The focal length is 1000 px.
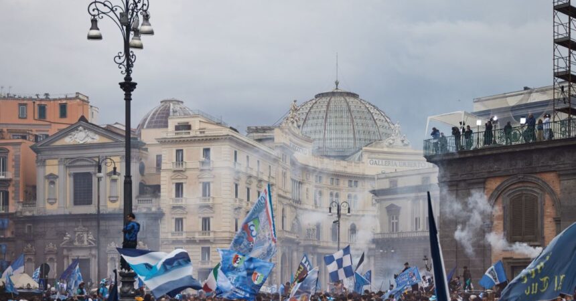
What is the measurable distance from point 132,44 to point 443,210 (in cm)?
2074

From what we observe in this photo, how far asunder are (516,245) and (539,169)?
10.6 ft

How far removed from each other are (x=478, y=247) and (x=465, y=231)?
0.98 m

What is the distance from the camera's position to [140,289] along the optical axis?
43.1m

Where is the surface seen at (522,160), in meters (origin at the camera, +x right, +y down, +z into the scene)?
(9.29, 0.41, 39.75)

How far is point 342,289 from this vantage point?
4353cm

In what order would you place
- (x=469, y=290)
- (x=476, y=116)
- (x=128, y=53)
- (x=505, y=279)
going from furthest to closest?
(x=476, y=116), (x=469, y=290), (x=505, y=279), (x=128, y=53)

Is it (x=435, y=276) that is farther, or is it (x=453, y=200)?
(x=453, y=200)

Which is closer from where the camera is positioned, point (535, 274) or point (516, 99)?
point (535, 274)

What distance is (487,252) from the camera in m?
40.8

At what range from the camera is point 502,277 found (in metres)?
30.5

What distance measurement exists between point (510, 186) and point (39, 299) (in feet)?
61.7

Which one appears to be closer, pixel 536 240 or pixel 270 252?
pixel 270 252

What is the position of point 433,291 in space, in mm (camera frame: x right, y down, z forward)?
(5389, 5239, 37219)

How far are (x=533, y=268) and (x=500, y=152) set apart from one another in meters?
27.0

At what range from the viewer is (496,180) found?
40719mm

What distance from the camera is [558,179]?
38406 mm

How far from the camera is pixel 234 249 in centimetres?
2641

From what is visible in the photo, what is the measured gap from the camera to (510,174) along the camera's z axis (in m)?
40.1

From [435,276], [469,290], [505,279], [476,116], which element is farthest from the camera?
[476,116]

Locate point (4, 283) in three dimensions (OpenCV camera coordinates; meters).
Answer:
(-14.46, 6.78, 51.06)

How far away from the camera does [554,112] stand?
40219 mm

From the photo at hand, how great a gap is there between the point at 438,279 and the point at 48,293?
132 ft
